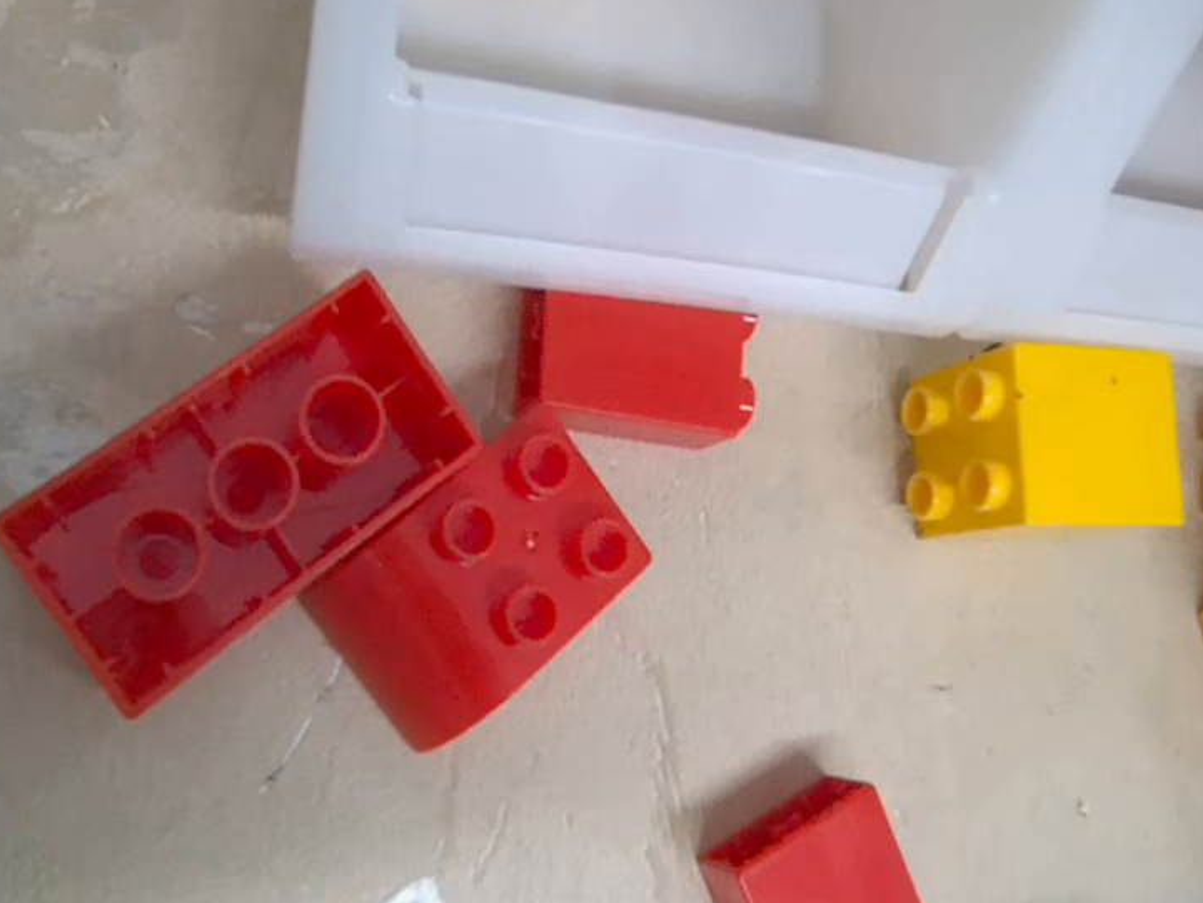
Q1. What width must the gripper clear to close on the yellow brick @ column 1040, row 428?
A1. roughly 31 millimetres

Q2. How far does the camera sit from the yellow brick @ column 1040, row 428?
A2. roughly 204 millimetres

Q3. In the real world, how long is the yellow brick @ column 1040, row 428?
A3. roughly 49 millimetres

